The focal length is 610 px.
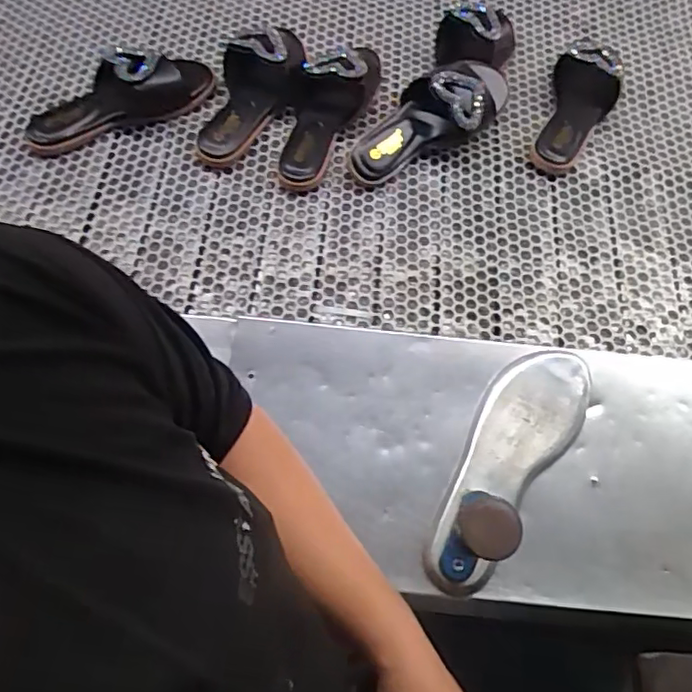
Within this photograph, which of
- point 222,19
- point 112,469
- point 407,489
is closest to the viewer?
point 112,469

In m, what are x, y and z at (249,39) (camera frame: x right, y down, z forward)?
(-0.121, -0.384, 0.766)

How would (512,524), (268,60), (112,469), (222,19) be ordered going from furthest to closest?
(222,19)
(268,60)
(512,524)
(112,469)

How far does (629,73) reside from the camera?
85.2 centimetres

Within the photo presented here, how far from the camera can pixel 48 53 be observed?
87.4cm

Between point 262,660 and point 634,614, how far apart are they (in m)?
0.359

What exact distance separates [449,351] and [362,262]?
15.5 centimetres

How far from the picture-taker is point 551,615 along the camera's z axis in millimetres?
532

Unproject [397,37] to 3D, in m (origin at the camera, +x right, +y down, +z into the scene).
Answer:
(0.087, -0.519, 1.028)

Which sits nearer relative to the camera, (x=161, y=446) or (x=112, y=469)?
(x=112, y=469)

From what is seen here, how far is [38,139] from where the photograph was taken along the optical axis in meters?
0.730

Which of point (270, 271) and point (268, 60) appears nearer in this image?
point (270, 271)

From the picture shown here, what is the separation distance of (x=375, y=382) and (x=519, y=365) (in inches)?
5.60

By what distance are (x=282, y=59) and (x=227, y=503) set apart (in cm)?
64.9

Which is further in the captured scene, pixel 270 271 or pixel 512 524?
pixel 270 271

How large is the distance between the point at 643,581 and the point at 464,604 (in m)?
0.156

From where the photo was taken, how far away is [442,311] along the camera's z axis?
66.5cm

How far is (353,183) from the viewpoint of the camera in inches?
28.86

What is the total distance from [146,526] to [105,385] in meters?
0.063

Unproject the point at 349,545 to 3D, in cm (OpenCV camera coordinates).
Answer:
(0.3, 15.3, 46.9)

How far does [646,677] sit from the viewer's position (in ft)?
1.746

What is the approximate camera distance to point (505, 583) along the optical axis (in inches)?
20.77

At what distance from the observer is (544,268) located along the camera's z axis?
0.697m
